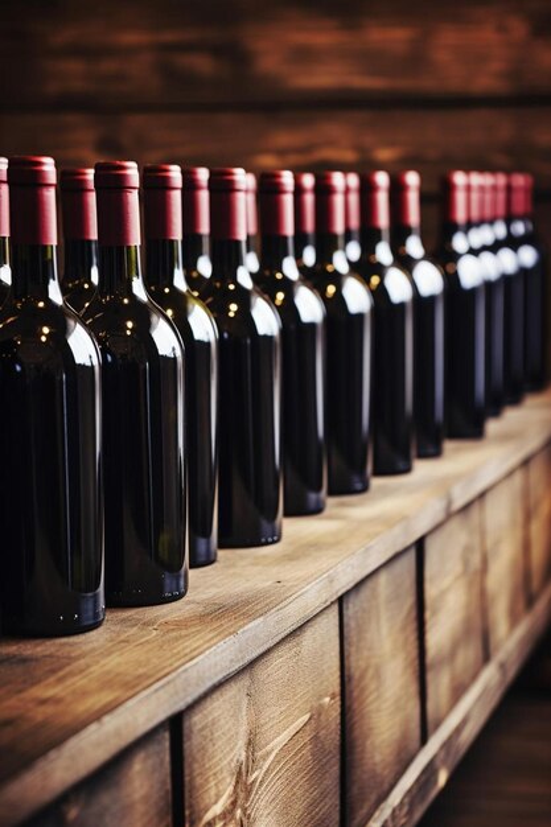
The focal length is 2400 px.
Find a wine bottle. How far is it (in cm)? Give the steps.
Pixel: (139, 407)
Edges: (115, 161), (155, 601)
Apparent size = sqrt((155 - 115)^2 + (601 - 161)^2) = 442 px
Actual size ≈ 30.1 cm
Distance = focal length * actual size / apparent size = 2400 * 30.1 / 442 = 163.4 cm
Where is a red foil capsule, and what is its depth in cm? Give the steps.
Pixel: (32, 200)
Edges: (31, 156), (35, 243)
Apparent size = sqrt((35 - 31)^2 + (243 - 156)^2) = 87 px
Actual size ≈ 5.7 cm
Distance = focal length * actual size / apparent size = 2400 * 5.7 / 87 = 157.2 cm
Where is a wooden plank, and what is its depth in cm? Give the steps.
Pixel: (379, 684)
Edges: (361, 825), (395, 558)
Apparent size = sqrt((395 - 361)^2 + (825 - 558)^2) = 269 px
Actual size ≈ 22.0 cm
Distance = focal length * actual size / apparent size = 2400 * 22.0 / 269 = 196.3 cm
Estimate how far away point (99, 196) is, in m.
1.625
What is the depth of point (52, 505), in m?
1.548
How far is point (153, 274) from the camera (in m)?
1.759
